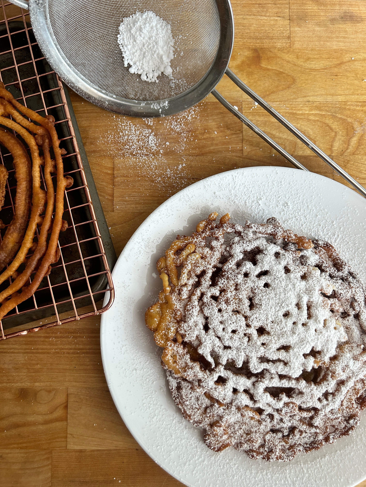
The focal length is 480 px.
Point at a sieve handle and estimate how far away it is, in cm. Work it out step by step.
Position in the image: (257, 131)
Edges: (211, 91), (307, 170)
Size in pixels = sqrt((307 - 211)^2 + (170 - 91)^2) = 124 px
Physical size ≈ 10.5 cm
Distance from the camera = focal length * physical size / size in pixels = 480 * 10.5 / 124 = 40.6 cm
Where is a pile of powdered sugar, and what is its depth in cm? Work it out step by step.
Position in the image: (146, 45)
Edges: (136, 11), (157, 82)
Size in pixels = sqrt((157 - 136)^2 + (82 - 11)^2) = 74 px
Physical size ≈ 6.2 cm
Distance from the camera = focal length * physical size / size in pixels = 480 * 6.2 / 74 = 40.2 cm
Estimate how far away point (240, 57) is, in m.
0.44
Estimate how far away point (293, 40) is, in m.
0.45
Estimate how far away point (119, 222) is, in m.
0.43
